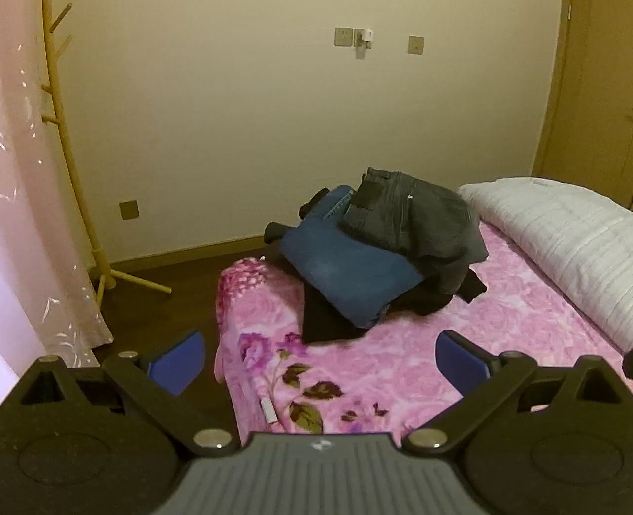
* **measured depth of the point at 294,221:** 192 centimetres
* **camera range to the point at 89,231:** 124 centimetres
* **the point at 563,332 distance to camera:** 76 centimetres
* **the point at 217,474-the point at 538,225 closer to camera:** the point at 217,474
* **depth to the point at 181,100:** 136 centimetres
